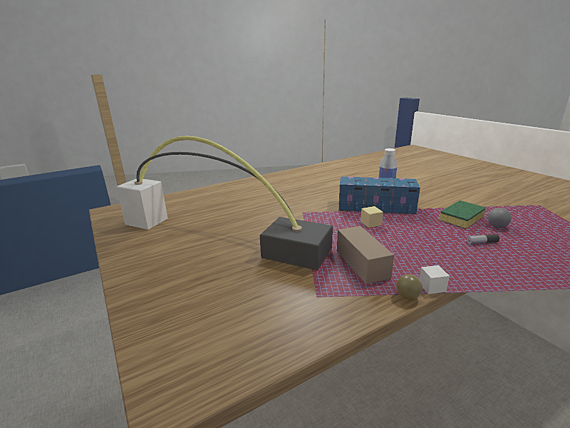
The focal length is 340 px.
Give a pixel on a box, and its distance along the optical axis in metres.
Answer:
[365, 255], 0.630 metres

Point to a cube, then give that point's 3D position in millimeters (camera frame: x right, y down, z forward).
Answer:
(371, 217), at (211, 8, 835)

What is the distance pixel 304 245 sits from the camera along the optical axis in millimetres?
669

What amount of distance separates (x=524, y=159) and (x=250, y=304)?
1.166 metres

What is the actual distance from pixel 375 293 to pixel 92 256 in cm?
167.3

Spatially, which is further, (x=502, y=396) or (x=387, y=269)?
(x=502, y=396)

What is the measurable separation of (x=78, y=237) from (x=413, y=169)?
1.619m

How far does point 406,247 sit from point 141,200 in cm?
63.0

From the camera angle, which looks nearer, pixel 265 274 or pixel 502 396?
pixel 265 274

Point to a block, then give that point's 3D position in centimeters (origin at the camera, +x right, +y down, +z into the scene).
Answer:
(434, 279), at (25.9, 11.3, 59.4)

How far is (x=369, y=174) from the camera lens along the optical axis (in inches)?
48.44

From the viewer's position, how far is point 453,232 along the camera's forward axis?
2.663ft

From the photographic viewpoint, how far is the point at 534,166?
1200 mm

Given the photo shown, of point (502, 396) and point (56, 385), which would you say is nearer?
point (502, 396)

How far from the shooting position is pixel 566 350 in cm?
125.1

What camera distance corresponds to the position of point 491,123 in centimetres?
129.3

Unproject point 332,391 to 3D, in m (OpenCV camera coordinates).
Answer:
(0.156, 0.583, 1.127)

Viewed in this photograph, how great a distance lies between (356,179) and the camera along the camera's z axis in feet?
3.117

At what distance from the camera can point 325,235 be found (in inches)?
27.33

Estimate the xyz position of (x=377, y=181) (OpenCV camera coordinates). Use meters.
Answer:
(0.253, -0.088, 0.929)
